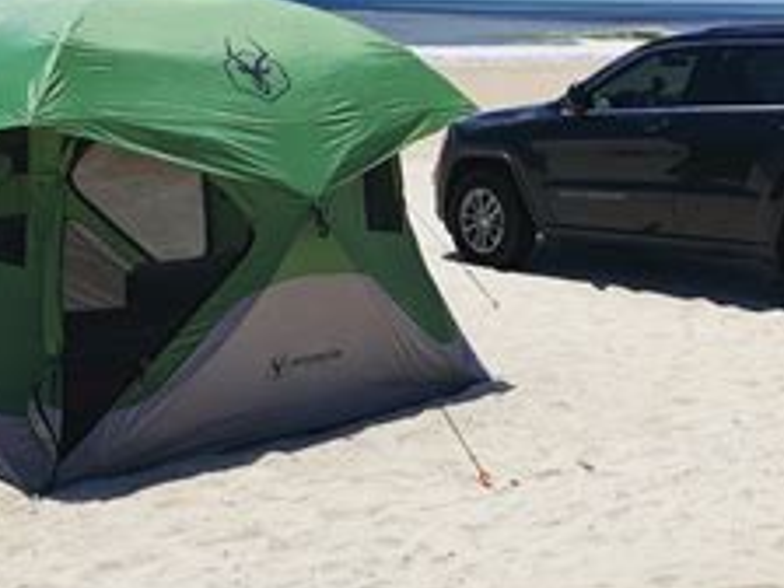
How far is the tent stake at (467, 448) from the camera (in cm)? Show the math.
Opposite edges: (438, 406), (491, 489)
Actual span ≈ 41.8 cm
Span in pixels = √((491 − 438)² + (489 − 406)²) = 98 px
Focal length ≈ 1400 px
Distance from the camera = focal length × actual span / span in pixels = 1400 × 41.8 / 98 = 597.1 cm
